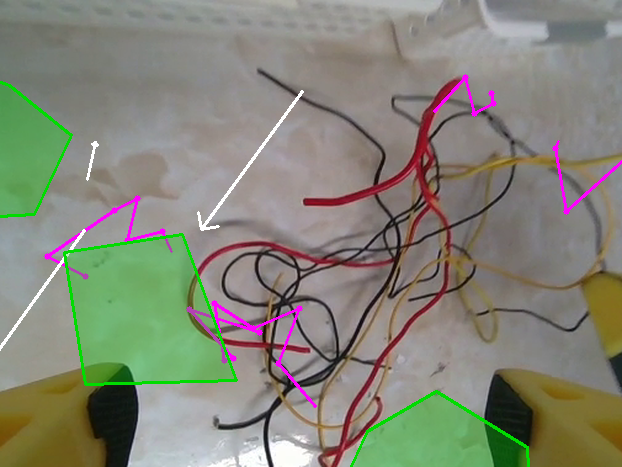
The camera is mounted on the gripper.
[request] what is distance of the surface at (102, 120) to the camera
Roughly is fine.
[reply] 10 inches.
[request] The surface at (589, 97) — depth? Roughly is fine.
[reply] 19 inches.
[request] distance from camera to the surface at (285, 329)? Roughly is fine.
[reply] 12 inches.
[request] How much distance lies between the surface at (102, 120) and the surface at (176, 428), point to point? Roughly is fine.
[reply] 6 inches.
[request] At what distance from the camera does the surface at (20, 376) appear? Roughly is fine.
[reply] 9 inches.
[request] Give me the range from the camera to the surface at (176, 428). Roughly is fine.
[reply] 10 inches.
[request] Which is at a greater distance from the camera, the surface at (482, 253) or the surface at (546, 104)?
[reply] The surface at (546, 104).
